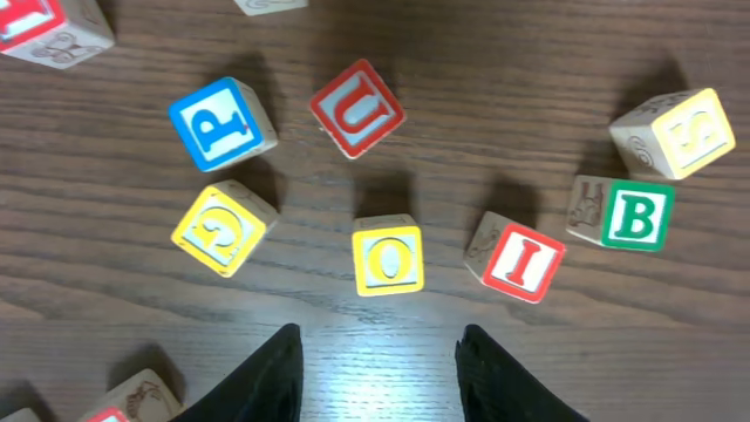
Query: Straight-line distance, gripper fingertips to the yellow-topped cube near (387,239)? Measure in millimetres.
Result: About 72 millimetres
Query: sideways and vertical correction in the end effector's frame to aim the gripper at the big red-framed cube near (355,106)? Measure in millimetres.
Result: Left 8 millimetres / up 42 millimetres
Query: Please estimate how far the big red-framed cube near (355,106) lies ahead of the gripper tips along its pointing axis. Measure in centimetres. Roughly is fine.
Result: About 9 centimetres
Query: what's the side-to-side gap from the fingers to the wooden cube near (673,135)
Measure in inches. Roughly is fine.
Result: Right 5 inches
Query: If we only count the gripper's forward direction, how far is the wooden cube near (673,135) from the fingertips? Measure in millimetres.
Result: About 89 millimetres
